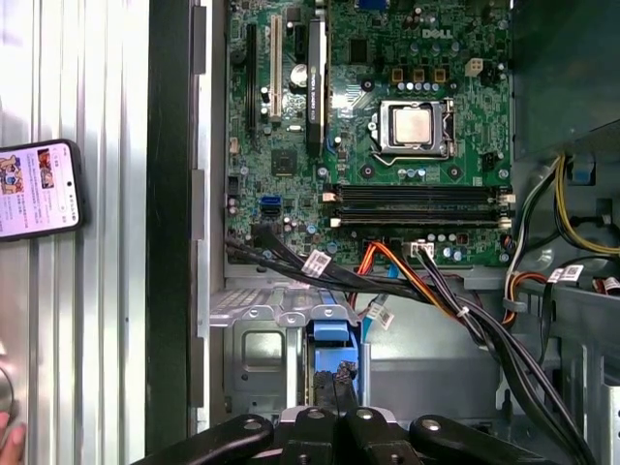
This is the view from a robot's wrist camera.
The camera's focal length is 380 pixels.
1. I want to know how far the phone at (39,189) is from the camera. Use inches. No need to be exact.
13 in
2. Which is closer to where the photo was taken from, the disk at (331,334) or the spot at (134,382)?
The disk at (331,334)
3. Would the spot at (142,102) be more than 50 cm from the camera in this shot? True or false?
False
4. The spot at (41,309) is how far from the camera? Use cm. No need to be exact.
34 cm
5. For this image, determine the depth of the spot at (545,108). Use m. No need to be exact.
0.30 m
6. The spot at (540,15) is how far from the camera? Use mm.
304 mm
